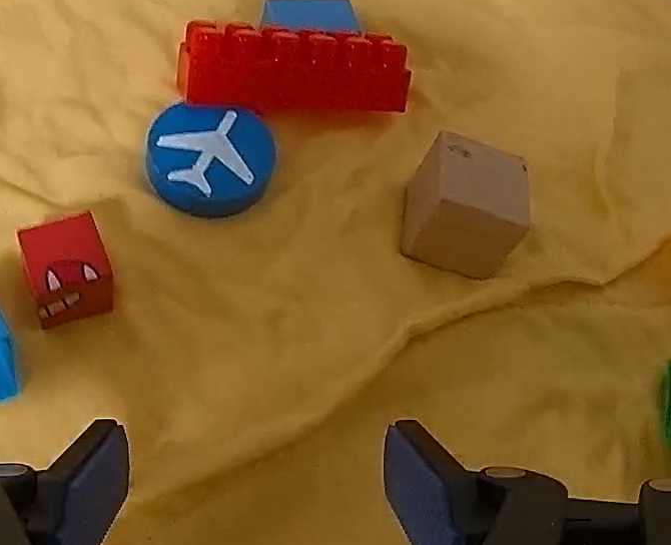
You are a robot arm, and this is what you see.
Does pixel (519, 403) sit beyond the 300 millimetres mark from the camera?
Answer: No.
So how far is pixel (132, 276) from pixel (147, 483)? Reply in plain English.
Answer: As the crow flies, pixel (132, 276) to pixel (147, 483) is 59 millimetres.
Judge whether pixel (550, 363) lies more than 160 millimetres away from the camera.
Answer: Yes.
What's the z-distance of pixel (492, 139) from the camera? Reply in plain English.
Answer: The depth of pixel (492, 139) is 262 millimetres.
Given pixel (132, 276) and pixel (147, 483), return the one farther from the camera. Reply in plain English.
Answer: Between pixel (132, 276) and pixel (147, 483), the greater distance from the camera belongs to pixel (132, 276).
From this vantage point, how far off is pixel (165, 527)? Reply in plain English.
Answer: The distance from the camera to pixel (165, 527) is 162 millimetres.
